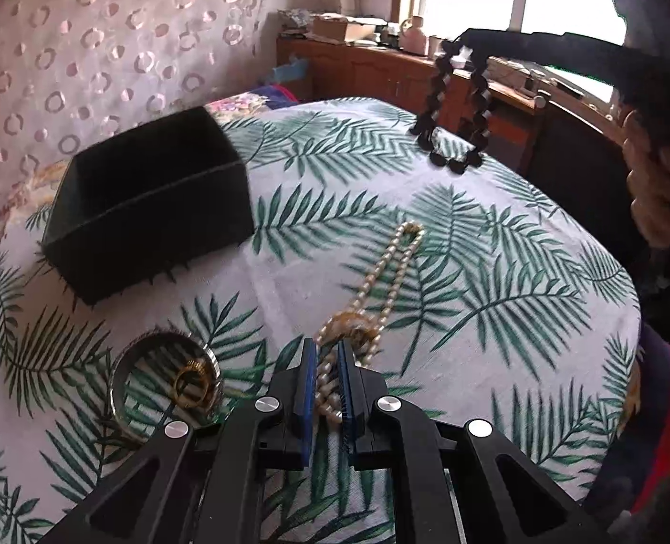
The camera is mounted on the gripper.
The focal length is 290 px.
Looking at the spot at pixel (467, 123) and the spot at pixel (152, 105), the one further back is the spot at pixel (152, 105).
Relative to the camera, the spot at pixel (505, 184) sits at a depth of 263 mm.
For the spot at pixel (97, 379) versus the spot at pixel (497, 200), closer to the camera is the spot at pixel (97, 379).
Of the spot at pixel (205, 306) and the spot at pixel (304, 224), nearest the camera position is the spot at pixel (205, 306).
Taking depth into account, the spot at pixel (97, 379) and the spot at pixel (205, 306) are 79 mm apart.
